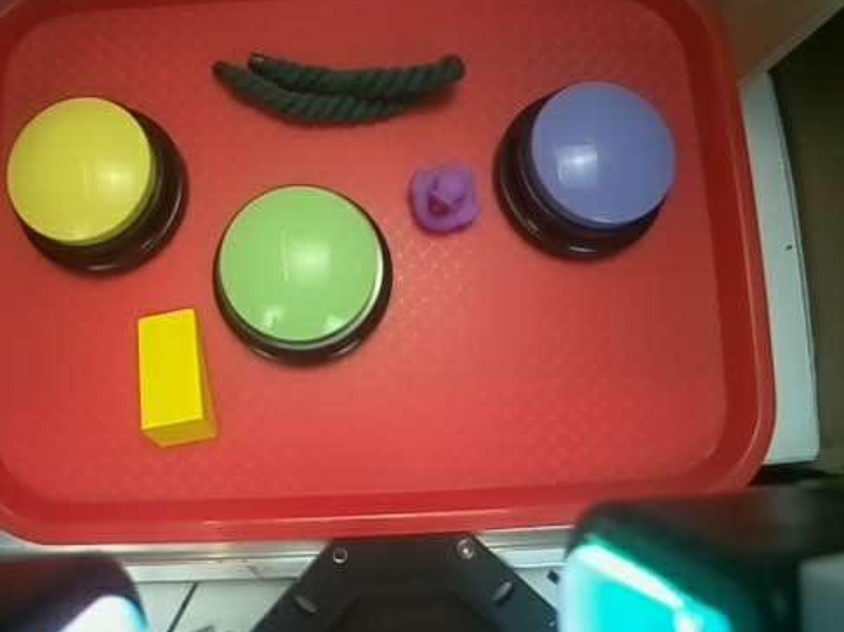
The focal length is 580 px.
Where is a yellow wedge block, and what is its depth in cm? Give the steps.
Location: (176, 375)
Edge pixels: (159, 315), (181, 443)
Apparent span = √((181 − 159)² + (443 − 315)²) = 130 px
True span ≈ 6.2 cm
Depth = focal length × true span ÷ apparent span = 580 × 6.2 ÷ 130 = 27.7 cm
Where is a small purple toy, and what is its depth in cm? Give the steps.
Location: (443, 197)
Edge pixels: (437, 166), (450, 231)
Apparent span = √((450 − 437)² + (231 − 166)²) = 66 px
True span ≈ 3.1 cm
Depth = focal length × true span ÷ apparent span = 580 × 3.1 ÷ 66 = 27.2 cm
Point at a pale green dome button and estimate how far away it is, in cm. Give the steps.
Location: (304, 269)
Edge pixels: (239, 212), (364, 337)
Apparent span = √((364 − 239)² + (337 − 212)²) = 177 px
True span ≈ 8.1 cm
Depth = focal length × true span ÷ apparent span = 580 × 8.1 ÷ 177 = 26.5 cm
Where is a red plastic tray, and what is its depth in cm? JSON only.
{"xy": [355, 481], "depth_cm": 27.9}
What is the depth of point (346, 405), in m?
0.28
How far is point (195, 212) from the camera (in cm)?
28.5
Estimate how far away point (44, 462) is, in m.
0.28
